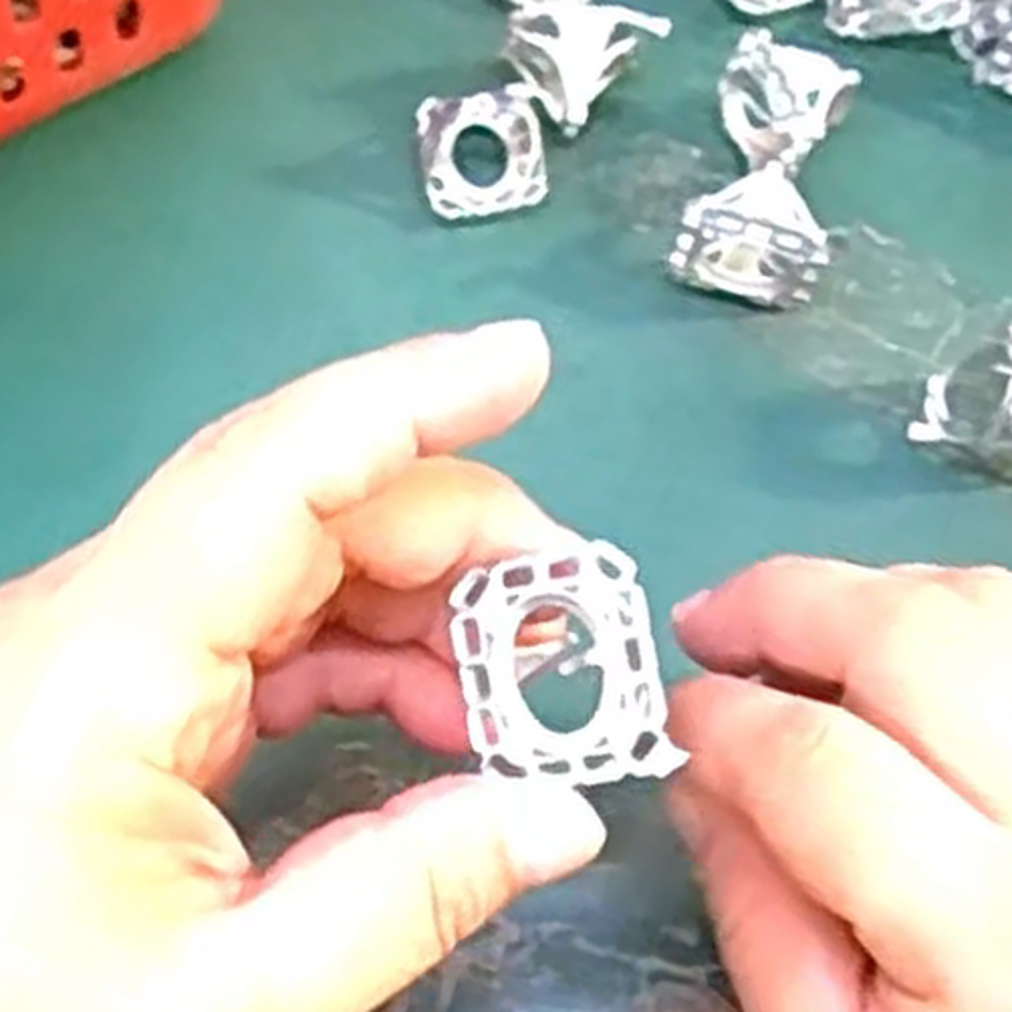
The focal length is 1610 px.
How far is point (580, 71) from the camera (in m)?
0.34
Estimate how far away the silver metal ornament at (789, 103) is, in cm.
34.6
